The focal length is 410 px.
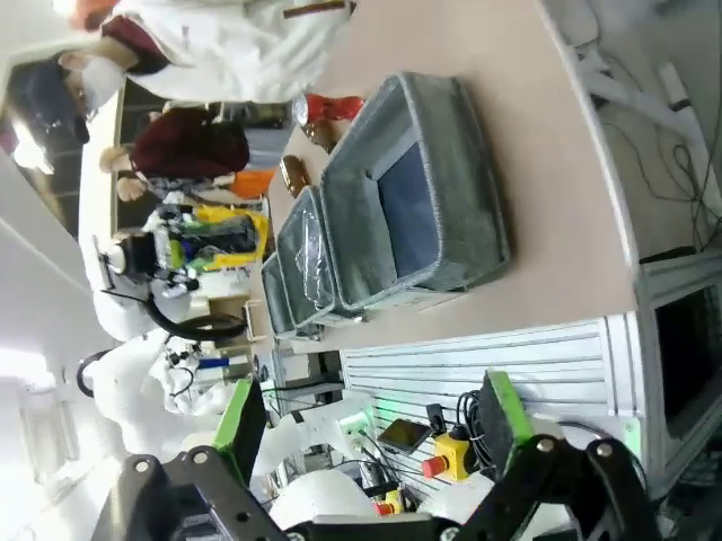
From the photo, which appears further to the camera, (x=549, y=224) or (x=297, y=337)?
(x=297, y=337)

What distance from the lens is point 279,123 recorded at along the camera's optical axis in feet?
7.73

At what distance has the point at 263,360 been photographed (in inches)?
110.97

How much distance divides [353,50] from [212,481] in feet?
2.42

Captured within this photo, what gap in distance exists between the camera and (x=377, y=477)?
1069 mm

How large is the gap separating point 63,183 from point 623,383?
19.757 feet

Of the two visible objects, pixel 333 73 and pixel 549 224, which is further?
pixel 333 73

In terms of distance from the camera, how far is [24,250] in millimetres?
2421

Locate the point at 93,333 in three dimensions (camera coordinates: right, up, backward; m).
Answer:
(-3.045, -0.623, -3.912)

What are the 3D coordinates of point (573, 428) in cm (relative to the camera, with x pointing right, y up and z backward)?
(28.8, -20.5, -48.0)

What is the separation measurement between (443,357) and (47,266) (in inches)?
143.21

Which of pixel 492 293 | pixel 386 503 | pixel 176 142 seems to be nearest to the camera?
pixel 492 293

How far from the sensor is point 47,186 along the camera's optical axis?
4.13 metres

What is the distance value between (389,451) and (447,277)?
798 millimetres

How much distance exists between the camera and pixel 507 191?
392 mm

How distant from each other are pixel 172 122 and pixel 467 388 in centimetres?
206.1

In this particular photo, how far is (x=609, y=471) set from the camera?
3.59 inches

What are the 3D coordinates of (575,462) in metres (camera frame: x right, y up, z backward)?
(0.065, -0.056, -0.104)

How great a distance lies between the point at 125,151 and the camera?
2.01 meters

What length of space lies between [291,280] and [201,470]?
0.83 m

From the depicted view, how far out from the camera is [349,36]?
0.68m

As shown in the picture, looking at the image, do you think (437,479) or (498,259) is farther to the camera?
(437,479)

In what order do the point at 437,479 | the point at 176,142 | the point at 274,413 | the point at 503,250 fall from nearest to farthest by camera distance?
the point at 503,250, the point at 437,479, the point at 176,142, the point at 274,413
